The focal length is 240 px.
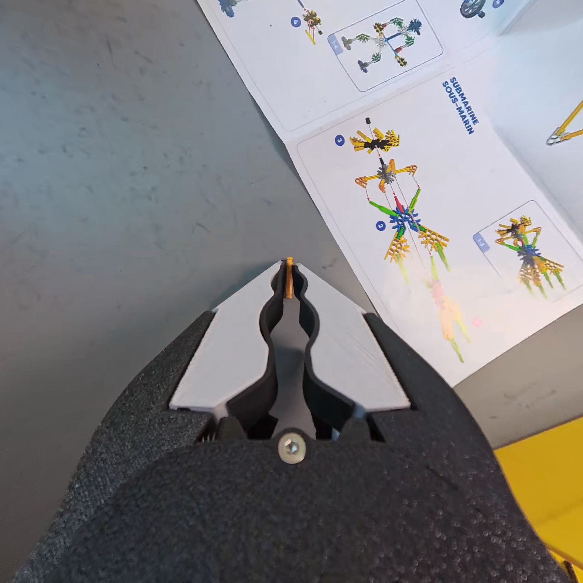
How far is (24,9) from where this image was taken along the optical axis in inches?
5.52

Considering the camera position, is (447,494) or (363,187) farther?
(363,187)

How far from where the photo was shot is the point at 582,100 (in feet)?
0.511

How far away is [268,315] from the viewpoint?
9.8 cm

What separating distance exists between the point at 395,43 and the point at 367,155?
84 millimetres

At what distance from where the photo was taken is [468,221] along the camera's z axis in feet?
0.553

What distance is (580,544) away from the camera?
10.1cm

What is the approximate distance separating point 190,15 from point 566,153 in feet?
0.850

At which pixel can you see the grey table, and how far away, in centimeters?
(126, 158), 14.5 centimeters

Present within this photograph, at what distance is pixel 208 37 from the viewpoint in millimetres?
154

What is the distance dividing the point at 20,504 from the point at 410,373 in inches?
8.15

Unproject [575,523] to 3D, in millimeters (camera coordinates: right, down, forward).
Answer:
(127, 103, 109)

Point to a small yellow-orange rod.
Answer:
[289,277]

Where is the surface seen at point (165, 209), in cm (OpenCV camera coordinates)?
(-7.6, -4.9, 14.6)

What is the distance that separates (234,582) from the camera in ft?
0.120

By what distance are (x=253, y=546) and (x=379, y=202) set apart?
0.173 m

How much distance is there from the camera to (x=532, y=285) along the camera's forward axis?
0.544ft

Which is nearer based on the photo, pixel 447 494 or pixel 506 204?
pixel 447 494

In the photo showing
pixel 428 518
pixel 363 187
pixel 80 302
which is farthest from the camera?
pixel 363 187
